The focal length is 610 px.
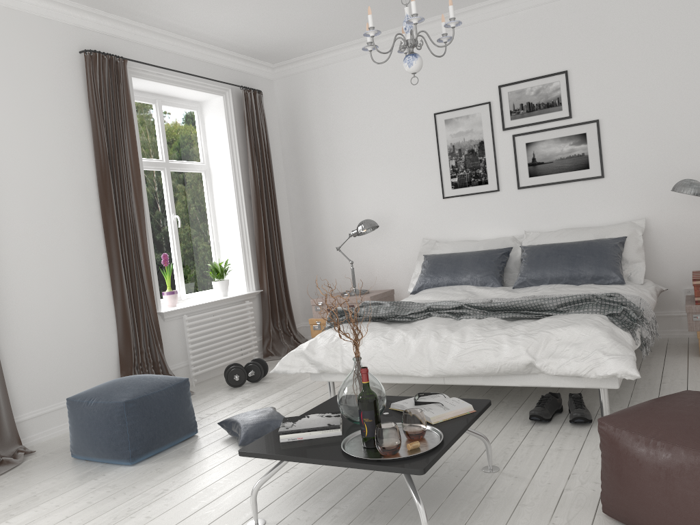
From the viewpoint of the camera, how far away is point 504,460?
2.83 meters

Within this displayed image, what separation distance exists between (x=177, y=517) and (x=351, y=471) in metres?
0.81

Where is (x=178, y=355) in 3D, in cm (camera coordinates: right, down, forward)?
(-145, 78, 512)

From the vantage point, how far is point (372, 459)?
216 cm

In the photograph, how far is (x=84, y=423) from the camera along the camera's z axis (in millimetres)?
3393

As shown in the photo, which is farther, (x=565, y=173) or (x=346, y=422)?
(x=565, y=173)

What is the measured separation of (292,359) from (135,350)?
4.85ft

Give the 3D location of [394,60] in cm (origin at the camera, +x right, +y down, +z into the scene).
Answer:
(43, -196, 590)

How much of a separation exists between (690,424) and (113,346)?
153 inches

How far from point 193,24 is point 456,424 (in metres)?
4.12

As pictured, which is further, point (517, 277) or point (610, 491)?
point (517, 277)

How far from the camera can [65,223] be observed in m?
4.30

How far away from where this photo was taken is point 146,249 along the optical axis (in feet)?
15.7

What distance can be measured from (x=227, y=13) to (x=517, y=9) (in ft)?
8.14

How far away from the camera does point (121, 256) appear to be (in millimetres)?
4572

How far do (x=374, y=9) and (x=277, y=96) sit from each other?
1.73m

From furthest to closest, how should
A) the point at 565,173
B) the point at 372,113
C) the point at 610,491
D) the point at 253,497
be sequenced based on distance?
the point at 372,113
the point at 565,173
the point at 253,497
the point at 610,491

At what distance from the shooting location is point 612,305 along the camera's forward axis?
3.39 meters

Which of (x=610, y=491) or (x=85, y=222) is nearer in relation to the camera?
(x=610, y=491)

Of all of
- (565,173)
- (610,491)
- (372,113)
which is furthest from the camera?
(372,113)

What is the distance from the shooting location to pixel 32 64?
4.17 metres

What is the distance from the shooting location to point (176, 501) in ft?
9.16

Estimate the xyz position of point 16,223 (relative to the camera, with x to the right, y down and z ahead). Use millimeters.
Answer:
(-2192, -258, 3980)
